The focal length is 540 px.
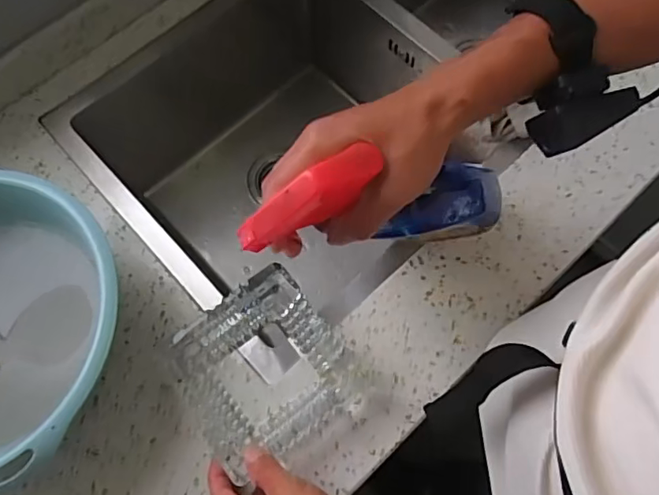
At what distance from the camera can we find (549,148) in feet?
1.139

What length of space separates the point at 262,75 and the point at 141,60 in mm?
262

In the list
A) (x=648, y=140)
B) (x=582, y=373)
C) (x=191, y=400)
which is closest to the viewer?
(x=582, y=373)

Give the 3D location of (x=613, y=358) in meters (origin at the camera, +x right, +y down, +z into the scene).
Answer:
(0.161, 0.063, 0.301)

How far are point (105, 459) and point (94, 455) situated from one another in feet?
0.038

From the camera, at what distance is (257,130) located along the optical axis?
2.780ft

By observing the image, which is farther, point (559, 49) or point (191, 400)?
point (191, 400)

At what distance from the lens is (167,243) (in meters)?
0.584

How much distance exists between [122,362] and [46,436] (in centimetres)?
13.3

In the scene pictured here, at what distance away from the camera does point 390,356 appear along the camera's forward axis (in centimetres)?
53.5

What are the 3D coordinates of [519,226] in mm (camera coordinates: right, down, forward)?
(207, -23, 581)

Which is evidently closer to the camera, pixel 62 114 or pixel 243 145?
pixel 62 114

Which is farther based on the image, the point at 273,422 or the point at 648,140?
the point at 648,140

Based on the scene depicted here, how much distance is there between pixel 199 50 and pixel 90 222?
485 millimetres

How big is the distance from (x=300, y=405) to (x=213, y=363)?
0.097 m

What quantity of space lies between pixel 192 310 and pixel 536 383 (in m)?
0.341

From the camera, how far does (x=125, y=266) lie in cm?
57.6

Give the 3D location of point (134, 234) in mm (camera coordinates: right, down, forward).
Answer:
(-214, -14, 590)

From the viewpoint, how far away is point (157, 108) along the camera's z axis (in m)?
0.906

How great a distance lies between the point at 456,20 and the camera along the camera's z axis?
919 mm

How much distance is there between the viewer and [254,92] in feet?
3.077

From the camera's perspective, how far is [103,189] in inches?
24.01

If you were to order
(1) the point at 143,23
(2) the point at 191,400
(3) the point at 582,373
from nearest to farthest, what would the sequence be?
1. (3) the point at 582,373
2. (2) the point at 191,400
3. (1) the point at 143,23
